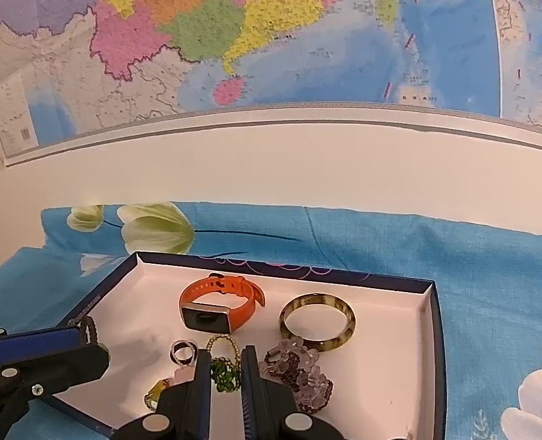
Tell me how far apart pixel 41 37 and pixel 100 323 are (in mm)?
431

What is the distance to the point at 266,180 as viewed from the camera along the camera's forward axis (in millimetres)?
371

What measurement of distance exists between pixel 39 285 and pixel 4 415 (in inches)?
13.57

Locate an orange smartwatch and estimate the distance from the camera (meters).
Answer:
[219,307], 0.253 meters

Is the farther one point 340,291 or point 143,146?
point 143,146

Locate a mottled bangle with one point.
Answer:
[319,324]

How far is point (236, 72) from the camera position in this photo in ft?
1.068

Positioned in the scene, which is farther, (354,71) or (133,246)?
(133,246)

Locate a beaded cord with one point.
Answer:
(224, 374)

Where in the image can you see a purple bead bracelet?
(301, 376)

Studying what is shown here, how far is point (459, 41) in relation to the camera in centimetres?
24.4

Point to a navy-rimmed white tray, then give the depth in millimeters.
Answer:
(433, 363), 195 millimeters

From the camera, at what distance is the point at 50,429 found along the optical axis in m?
0.169

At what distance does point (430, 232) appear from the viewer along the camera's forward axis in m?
0.315

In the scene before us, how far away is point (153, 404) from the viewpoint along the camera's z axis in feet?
0.625

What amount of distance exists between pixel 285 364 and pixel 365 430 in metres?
0.072

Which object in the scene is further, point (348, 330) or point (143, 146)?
point (143, 146)

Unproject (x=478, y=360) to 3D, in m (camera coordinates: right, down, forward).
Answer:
(0.164, 0.096, 0.204)

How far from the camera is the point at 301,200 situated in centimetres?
36.7

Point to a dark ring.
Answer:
[182,351]

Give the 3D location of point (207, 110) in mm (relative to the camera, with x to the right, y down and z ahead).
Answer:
(-67, -124, 355)

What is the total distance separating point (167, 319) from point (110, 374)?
7.4 cm

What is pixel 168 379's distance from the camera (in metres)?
0.217
